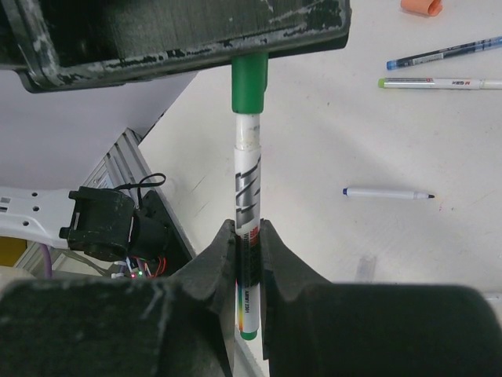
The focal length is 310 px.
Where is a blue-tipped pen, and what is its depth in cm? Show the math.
Pixel: (388, 192)
Opposite edges: (343, 191), (433, 195)
Size in the image = √((433 - 343)² + (195 - 191)²) = 90 px
True size ≈ 8.7 cm
Distance from the camera = focal length × true size / size in the image = 310 × 8.7 / 90 = 30.0 cm
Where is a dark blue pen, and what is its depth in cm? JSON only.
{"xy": [443, 54], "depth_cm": 32.6}
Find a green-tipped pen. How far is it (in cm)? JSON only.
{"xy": [439, 82], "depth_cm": 31.7}
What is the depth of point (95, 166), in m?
0.688
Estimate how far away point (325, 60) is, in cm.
42.2
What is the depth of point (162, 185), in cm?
52.6
